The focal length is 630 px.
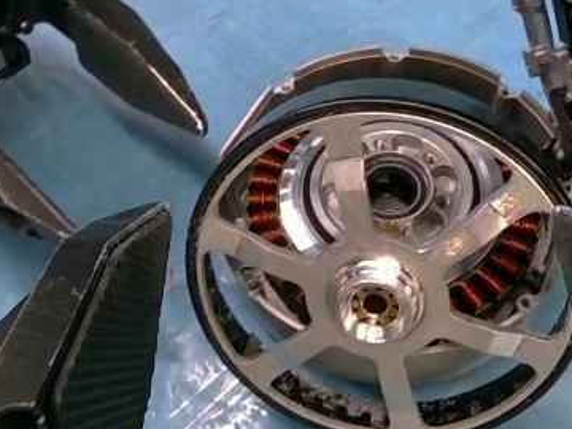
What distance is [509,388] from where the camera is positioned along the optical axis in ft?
0.472

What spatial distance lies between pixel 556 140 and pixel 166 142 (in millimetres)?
133

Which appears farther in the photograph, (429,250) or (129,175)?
(129,175)

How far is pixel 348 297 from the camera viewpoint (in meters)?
0.137

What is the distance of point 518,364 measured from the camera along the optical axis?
0.472ft

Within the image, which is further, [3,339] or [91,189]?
[91,189]

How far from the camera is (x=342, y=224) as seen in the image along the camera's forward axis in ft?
0.439

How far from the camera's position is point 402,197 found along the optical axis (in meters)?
0.135

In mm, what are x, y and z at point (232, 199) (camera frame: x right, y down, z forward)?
(-12, -3, 140)

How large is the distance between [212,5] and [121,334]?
203mm

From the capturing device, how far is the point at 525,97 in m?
0.129

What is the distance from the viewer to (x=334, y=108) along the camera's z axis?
0.408 ft

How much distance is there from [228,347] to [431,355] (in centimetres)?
4.7

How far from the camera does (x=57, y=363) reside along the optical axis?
6.4 cm

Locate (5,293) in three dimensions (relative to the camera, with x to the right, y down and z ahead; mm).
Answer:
(-86, 24, 195)

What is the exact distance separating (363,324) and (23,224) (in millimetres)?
84

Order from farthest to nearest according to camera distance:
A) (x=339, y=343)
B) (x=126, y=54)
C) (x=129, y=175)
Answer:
(x=129, y=175) > (x=126, y=54) > (x=339, y=343)

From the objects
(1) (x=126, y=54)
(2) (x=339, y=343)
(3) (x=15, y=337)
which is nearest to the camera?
(3) (x=15, y=337)

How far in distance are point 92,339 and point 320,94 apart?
77mm

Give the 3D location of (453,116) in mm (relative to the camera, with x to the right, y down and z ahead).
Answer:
(33, -19, 121)

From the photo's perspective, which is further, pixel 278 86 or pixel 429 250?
pixel 278 86

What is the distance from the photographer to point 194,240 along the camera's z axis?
143mm

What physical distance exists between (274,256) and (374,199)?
0.082 ft
